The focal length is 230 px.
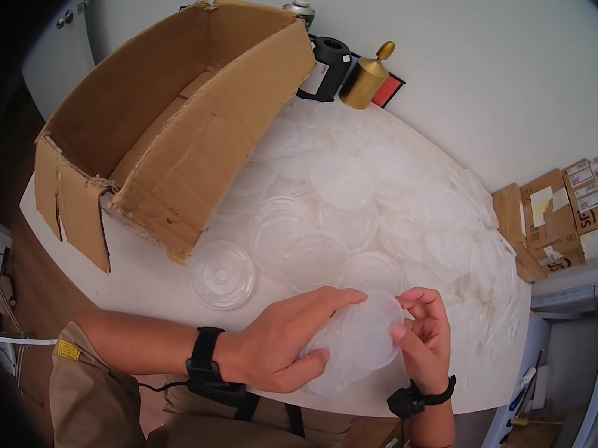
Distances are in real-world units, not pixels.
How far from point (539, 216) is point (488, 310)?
0.285 meters

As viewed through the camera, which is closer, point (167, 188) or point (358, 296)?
point (167, 188)

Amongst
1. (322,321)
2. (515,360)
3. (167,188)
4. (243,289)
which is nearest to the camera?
(167,188)

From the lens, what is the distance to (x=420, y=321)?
0.778ft

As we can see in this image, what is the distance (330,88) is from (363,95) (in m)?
0.072

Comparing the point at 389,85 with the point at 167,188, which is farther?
the point at 389,85

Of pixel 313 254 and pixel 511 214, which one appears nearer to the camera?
pixel 313 254

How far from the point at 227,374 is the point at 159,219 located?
0.155 metres

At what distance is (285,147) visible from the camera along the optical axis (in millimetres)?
293

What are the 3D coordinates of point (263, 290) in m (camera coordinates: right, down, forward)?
(-0.046, 0.083, 0.281)

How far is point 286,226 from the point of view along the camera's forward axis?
29.0 centimetres

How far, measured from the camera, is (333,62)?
32.4 centimetres

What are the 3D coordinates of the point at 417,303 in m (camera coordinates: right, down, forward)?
(0.141, 0.096, 0.239)

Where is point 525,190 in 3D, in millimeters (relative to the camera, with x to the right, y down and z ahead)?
(617, -107, 397)

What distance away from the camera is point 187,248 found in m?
0.179

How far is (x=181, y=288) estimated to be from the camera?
0.842 ft

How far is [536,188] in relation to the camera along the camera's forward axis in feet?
1.211

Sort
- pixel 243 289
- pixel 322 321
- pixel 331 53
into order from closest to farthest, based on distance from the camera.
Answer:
pixel 322 321, pixel 243 289, pixel 331 53

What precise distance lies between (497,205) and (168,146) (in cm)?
70.9

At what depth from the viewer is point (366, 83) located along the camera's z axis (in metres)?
0.378

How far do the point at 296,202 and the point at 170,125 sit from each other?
186mm

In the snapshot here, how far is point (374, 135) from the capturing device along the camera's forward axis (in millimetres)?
377

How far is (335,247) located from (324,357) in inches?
5.22
